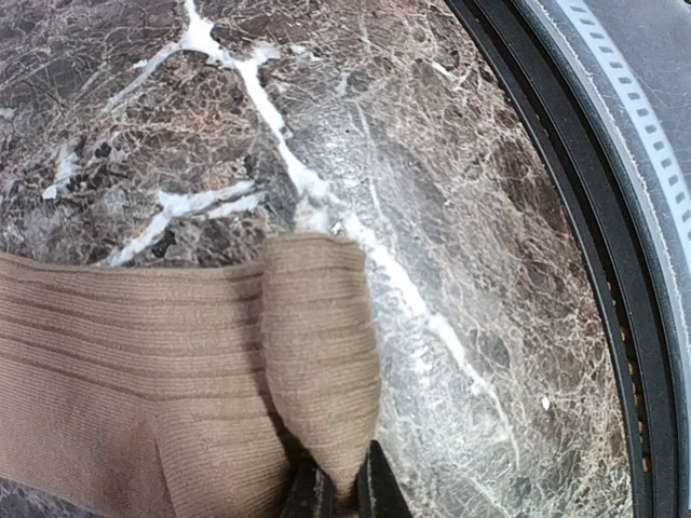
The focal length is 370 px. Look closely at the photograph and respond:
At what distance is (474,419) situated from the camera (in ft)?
0.352

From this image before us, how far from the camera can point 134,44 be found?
0.356 ft

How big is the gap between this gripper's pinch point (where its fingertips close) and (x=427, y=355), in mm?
39

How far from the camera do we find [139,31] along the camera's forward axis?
0.110 metres

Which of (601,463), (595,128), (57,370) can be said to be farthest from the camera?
(595,128)

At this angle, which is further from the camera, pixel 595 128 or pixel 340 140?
pixel 595 128

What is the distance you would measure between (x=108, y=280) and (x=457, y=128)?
0.415ft

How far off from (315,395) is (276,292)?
2.6cm

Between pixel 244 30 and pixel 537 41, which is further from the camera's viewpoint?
pixel 537 41

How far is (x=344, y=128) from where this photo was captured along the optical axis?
0.382 feet

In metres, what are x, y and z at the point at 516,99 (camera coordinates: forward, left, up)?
(0.135, -0.076, 0.068)

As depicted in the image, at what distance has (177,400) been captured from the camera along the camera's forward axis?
8.9 centimetres

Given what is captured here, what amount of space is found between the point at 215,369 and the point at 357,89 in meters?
0.102

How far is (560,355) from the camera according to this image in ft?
0.386

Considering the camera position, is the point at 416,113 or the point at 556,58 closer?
the point at 416,113

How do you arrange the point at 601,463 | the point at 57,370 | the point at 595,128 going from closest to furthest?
the point at 57,370
the point at 601,463
the point at 595,128

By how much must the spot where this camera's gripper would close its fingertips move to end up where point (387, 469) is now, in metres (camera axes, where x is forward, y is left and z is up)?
(-0.018, -0.009, 0.006)

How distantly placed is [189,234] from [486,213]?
9.7 centimetres

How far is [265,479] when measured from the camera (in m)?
0.084

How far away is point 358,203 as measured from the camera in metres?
0.113

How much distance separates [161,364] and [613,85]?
0.806 ft

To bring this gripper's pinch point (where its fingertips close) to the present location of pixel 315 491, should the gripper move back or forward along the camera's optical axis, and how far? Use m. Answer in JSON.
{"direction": "back", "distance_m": 0.025}

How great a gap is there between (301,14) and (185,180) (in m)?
0.081

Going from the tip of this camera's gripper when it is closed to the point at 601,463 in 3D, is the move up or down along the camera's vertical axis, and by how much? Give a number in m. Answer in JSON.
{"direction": "down", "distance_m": 0.033}

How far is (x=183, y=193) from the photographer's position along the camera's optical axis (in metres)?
0.103

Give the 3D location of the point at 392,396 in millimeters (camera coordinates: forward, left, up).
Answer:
(104, -17, -40)

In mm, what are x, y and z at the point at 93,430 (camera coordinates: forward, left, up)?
(83, 70, -48)
